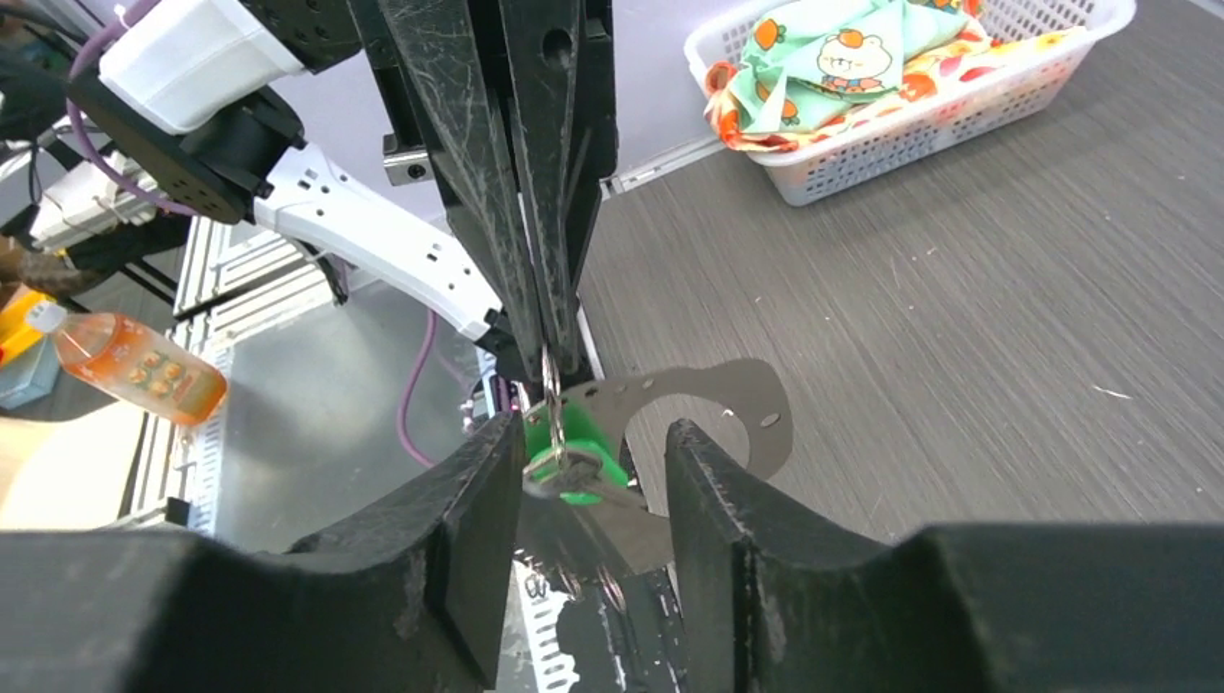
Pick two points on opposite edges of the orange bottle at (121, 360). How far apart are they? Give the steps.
True size ≈ 8.0 cm
Endpoints: (106, 392), (141, 323)
Size in pixels = √((141 - 106)² + (392 - 323)²) = 77 px
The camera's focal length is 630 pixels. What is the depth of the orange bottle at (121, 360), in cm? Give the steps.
Distance from the camera = focal length · true size / size in pixels = 630 · 8.0 / 77 = 65.5 cm
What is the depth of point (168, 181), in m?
0.434
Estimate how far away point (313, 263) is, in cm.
80.2
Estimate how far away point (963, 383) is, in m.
0.517
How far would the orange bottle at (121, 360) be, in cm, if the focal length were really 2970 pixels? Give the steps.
Distance from the camera = focal length · true size / size in pixels = 2970 · 8.0 / 77 = 308.6 cm
